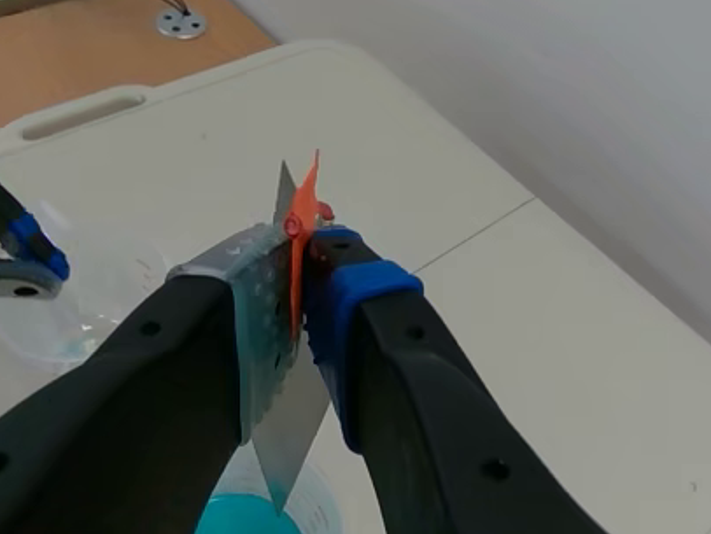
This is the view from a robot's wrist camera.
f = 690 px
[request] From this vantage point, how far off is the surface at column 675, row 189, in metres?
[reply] approximately 0.635 m
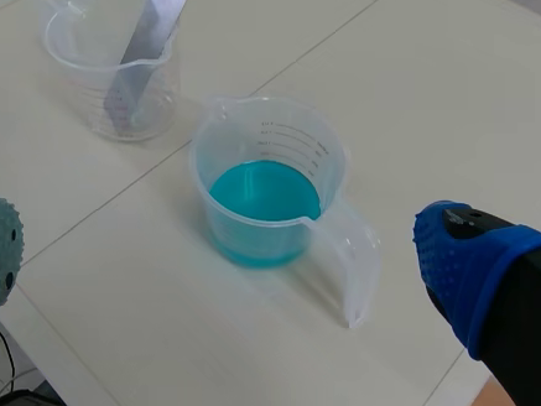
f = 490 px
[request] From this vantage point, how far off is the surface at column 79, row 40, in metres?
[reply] approximately 0.367 m
